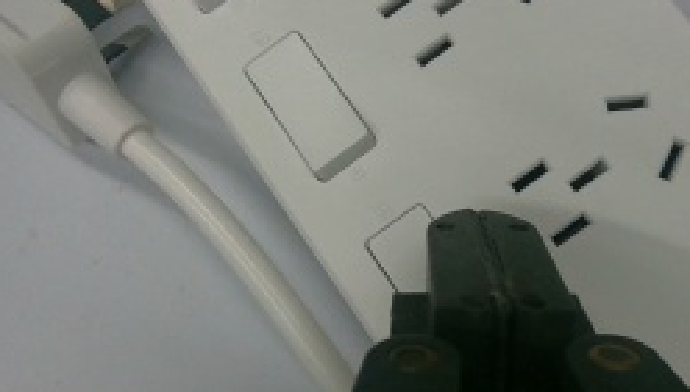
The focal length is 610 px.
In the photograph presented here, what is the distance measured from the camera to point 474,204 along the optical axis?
114 millimetres

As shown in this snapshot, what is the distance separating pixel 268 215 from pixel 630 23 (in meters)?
0.09

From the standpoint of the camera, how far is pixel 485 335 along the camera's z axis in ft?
0.23

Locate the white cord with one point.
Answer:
(212, 234)

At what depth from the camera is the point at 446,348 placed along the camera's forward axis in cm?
6.8

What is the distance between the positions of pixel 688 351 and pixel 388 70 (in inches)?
3.06

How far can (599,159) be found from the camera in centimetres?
11.0

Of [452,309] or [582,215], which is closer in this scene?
[452,309]

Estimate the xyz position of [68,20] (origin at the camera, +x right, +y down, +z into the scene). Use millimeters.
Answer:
(-55, -35, 132)

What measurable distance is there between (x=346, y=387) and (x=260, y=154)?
50 millimetres

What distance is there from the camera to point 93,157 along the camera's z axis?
161 millimetres

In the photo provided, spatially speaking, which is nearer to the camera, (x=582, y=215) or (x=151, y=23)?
(x=582, y=215)

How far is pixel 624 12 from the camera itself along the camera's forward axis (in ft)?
0.37

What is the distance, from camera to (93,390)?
0.15m

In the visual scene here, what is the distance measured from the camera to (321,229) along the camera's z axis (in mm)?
120

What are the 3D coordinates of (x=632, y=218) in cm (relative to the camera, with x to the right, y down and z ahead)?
(5.4, 0.4, 10.7)

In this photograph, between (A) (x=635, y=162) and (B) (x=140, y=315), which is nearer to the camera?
(A) (x=635, y=162)

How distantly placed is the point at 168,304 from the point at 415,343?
9.6 centimetres
